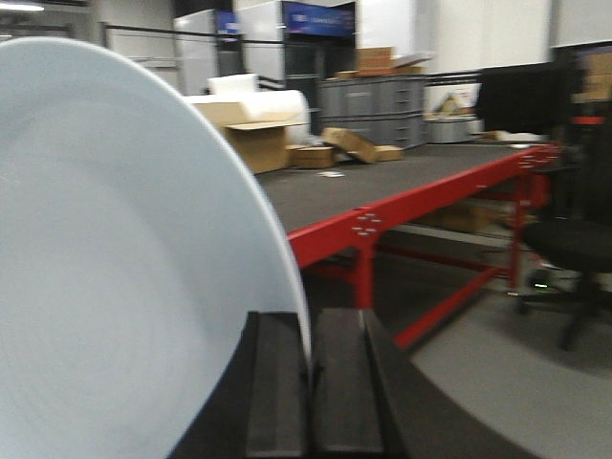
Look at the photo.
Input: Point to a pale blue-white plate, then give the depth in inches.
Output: (x=125, y=259), 6 inches
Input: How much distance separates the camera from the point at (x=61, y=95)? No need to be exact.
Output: That's 6 inches.
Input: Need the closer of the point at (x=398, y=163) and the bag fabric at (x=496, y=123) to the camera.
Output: I'd need a view that shows the bag fabric, and this one doesn't.
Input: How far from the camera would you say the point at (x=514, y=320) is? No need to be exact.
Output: I'd estimate 88 inches.
